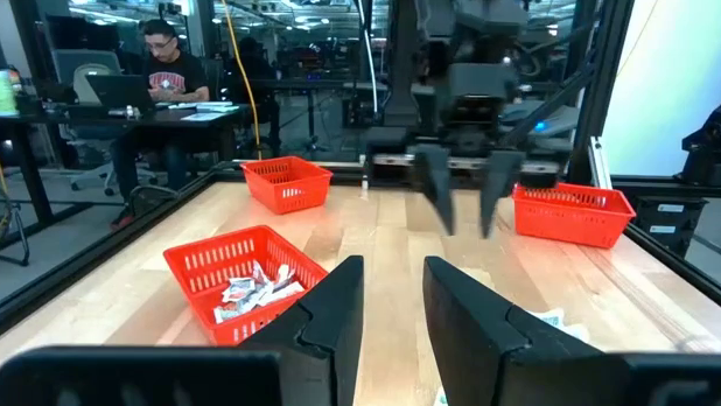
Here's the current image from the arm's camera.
[INFO] the surface at (274,396) depth value: 0.04 meters
[INFO] shallower of the surface at (687,331) and the surface at (139,112): the surface at (687,331)
[INFO] deeper object, the surface at (705,308) vs the surface at (336,70): the surface at (336,70)
